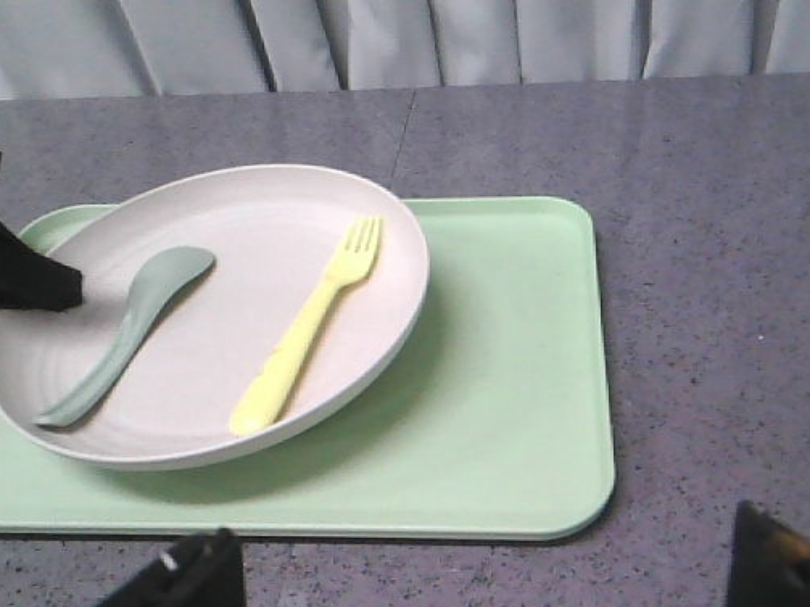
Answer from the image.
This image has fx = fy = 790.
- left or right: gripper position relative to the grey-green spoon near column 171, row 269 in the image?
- Right.
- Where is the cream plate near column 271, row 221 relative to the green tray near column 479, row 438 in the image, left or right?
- Left.
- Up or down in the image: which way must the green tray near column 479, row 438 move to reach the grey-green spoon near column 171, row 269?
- Up.
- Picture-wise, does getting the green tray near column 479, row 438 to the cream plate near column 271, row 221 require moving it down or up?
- Up.
